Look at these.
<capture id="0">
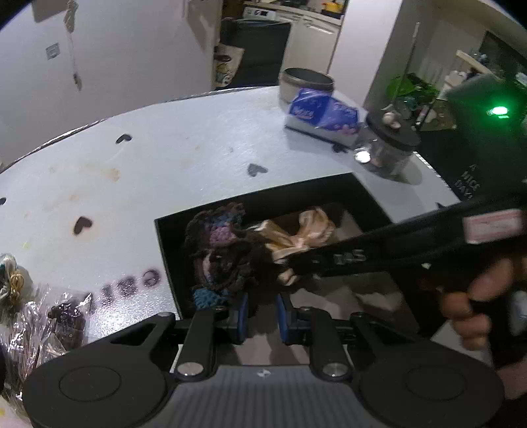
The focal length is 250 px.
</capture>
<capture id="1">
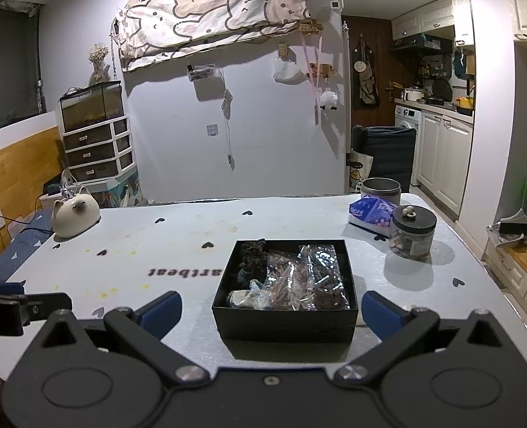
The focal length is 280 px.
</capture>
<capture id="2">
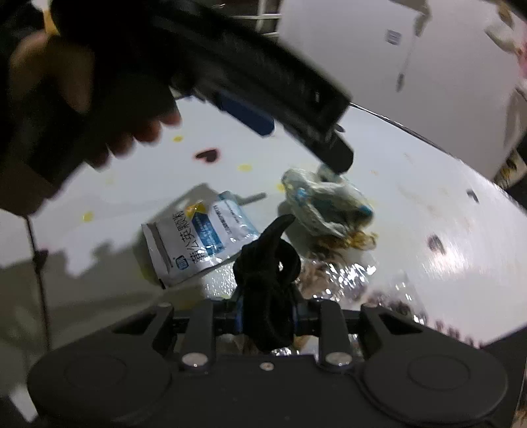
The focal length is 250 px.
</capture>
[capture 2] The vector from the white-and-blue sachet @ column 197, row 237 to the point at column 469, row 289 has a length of 30.1 centimeters.
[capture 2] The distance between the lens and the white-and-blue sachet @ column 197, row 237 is 21.1 centimeters.
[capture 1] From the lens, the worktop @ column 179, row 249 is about 63.6 centimeters away.
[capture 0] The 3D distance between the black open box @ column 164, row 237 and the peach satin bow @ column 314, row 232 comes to 13.7 centimeters.
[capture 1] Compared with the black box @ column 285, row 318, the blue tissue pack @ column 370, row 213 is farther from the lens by 26.3 centimeters.
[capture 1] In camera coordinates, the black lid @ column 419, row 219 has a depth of 50.7 centimeters.
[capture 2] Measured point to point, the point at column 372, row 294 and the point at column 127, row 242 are 23.5 centimeters apart.
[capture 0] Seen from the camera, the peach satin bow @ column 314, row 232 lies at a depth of 23.3 centimeters.
